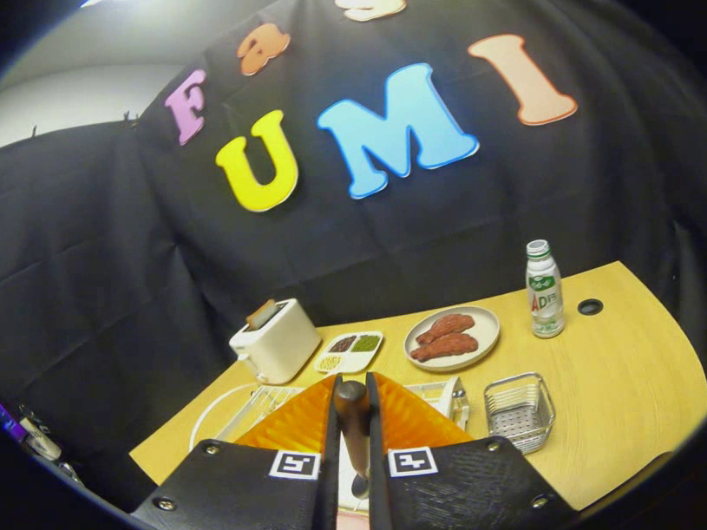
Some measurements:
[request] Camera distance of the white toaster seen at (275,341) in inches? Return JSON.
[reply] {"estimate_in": 24.3}
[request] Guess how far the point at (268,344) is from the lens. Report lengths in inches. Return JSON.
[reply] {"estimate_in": 23.5}
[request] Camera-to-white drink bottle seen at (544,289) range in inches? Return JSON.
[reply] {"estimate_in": 14.7}
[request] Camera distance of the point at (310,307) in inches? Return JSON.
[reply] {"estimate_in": 36.9}
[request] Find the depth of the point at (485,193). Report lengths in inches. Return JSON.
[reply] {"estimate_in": 23.7}
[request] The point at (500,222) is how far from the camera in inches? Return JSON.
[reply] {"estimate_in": 24.0}
